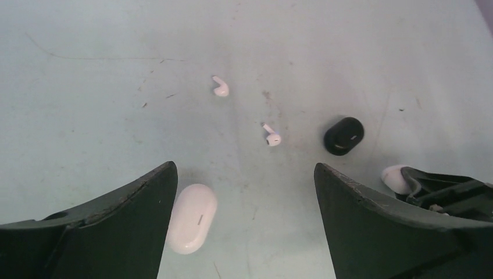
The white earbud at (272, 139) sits 15.9 cm from the gripper's fingertips.
